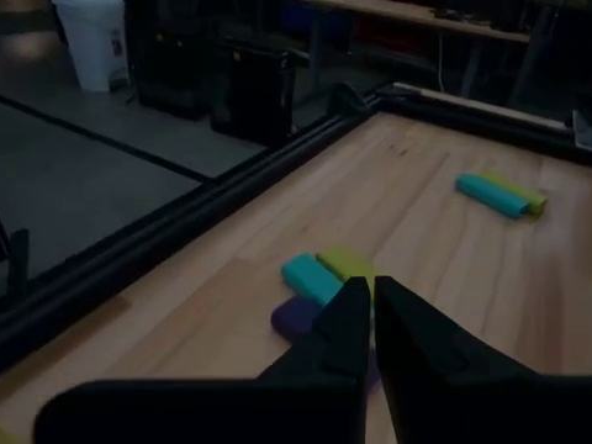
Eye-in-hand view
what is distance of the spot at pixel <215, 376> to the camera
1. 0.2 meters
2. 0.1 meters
1. 0.2 meters
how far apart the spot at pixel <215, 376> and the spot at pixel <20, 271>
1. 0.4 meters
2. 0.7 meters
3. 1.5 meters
3. 1.5 meters
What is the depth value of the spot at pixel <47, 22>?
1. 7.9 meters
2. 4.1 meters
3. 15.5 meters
2. 4.1 meters
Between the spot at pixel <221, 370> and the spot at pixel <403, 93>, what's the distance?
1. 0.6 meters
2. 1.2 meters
1. 0.6 meters
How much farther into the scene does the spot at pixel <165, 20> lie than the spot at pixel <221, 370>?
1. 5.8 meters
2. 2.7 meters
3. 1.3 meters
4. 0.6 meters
2. 2.7 meters
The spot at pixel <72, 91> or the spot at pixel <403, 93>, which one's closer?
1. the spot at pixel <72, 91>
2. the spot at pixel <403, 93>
2. the spot at pixel <403, 93>
